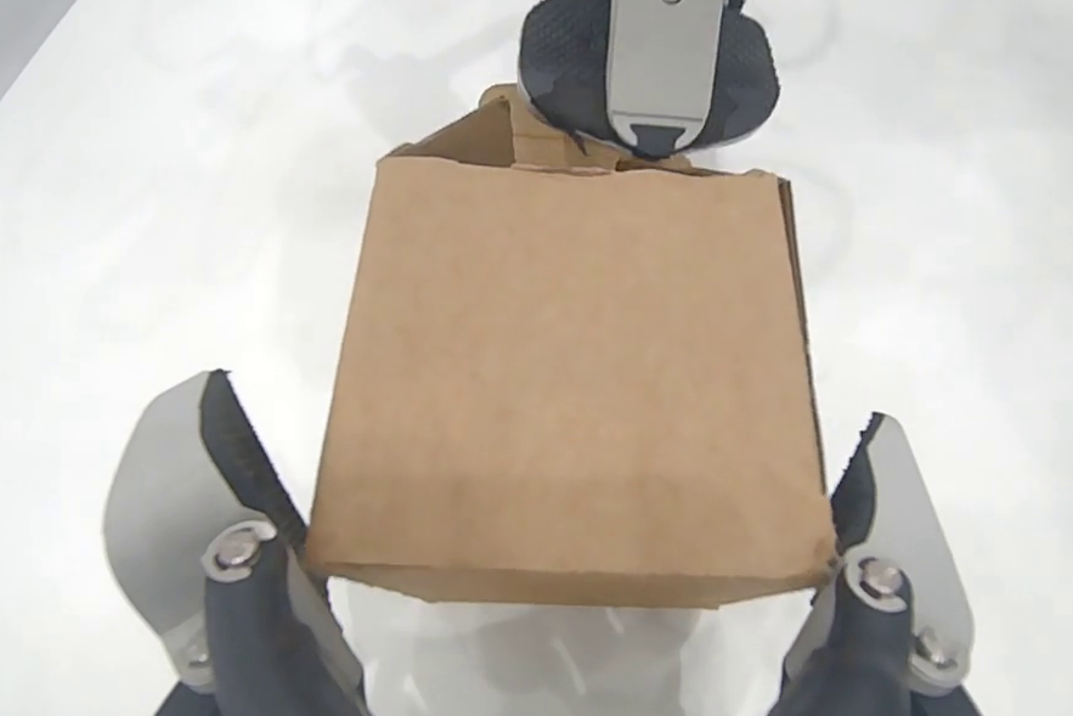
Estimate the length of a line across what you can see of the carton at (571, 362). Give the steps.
Physical size ≈ 8.3 cm
Edge pixels: (347, 322), (816, 407)
Size in the image = √((816 - 347)² + (407 - 322)²) = 477 px
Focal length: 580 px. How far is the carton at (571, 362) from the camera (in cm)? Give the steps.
Distance = focal length · physical size / size in the image = 580 · 8.3 / 477 = 10.1 cm
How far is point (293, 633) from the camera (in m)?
0.071
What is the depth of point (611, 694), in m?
0.150
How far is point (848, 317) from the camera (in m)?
0.196
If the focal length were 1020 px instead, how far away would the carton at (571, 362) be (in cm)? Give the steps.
Distance = focal length · physical size / size in the image = 1020 · 8.3 / 477 = 17.7 cm
